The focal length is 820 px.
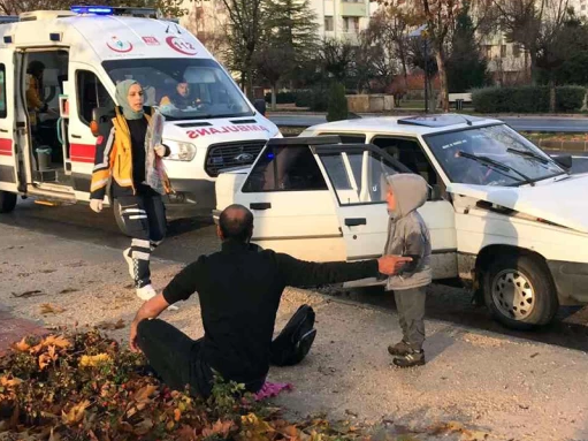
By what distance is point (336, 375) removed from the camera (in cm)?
513

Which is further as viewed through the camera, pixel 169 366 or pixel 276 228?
pixel 276 228

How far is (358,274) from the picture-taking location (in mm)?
4308

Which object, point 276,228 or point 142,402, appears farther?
point 276,228

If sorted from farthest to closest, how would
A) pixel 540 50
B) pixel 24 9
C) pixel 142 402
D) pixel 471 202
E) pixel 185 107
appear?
pixel 540 50, pixel 24 9, pixel 185 107, pixel 471 202, pixel 142 402

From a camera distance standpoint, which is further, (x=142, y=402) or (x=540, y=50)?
(x=540, y=50)

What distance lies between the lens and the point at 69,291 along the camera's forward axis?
24.4ft

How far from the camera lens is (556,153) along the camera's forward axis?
18.3 metres

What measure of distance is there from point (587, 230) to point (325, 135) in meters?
2.70

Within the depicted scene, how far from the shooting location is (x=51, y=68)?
40.1ft

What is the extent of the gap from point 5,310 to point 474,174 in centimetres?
398

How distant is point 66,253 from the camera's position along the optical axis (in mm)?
9134

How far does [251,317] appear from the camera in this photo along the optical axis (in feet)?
13.7

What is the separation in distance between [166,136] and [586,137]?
42.9 ft

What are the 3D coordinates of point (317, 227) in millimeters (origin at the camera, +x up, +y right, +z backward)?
(-56, 189, -6660)

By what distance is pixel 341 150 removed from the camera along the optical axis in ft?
21.5

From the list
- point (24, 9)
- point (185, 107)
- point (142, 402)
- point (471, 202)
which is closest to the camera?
point (142, 402)

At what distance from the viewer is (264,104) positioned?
1145 cm

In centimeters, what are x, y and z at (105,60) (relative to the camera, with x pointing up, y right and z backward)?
(197, -232, -1020)

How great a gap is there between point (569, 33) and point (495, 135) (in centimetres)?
3666

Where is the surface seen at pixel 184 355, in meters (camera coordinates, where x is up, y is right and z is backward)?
(-0.71, -0.57, -4.34)

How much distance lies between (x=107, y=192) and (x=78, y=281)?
1.22m

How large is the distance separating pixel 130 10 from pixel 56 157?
2.37m
